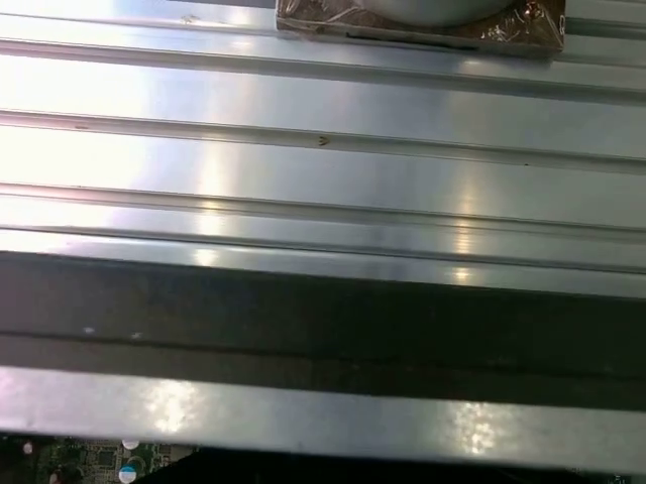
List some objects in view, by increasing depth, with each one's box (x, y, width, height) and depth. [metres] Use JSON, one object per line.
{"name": "green circuit board", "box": [20, 438, 177, 46], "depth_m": 0.183}
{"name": "brown wrapped box", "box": [277, 0, 288, 57], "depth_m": 0.217}

